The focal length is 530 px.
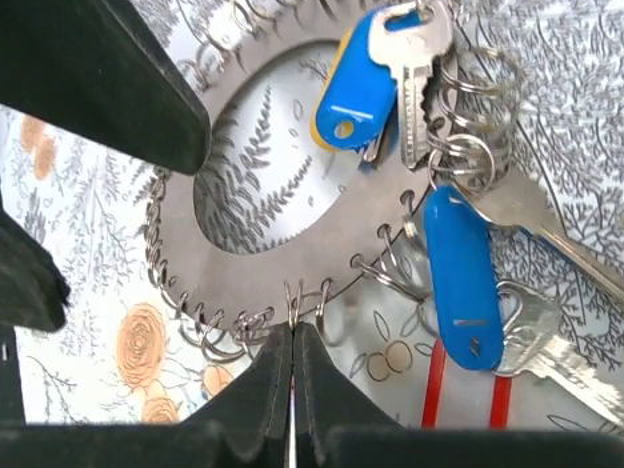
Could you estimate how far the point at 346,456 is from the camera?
0.109 ft

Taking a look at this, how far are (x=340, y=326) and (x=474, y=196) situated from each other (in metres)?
0.06

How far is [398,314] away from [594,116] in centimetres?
7.6

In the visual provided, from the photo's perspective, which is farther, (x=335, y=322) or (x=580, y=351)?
(x=335, y=322)

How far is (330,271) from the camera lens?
161 mm

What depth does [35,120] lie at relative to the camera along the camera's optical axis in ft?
1.20

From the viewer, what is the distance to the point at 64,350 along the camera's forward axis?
28.0 centimetres

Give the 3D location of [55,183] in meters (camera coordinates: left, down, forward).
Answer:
(0.162, -0.032, 0.327)

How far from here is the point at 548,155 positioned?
146 millimetres

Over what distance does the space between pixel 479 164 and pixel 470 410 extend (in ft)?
0.22

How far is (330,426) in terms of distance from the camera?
7.5 cm

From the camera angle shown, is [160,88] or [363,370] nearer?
[160,88]

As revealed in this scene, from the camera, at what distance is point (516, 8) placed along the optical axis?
0.16 m

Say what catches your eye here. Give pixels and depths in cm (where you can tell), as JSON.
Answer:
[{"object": "blue-headed keys", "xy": [378, 68], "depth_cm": 16.1}, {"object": "keyring", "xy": [260, 268]}]

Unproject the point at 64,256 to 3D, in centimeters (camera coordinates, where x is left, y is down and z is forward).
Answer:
(14.4, 1.3, 30.1)

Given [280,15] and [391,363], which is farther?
[280,15]

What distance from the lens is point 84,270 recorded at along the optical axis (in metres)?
0.28

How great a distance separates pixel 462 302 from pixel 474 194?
0.092 feet
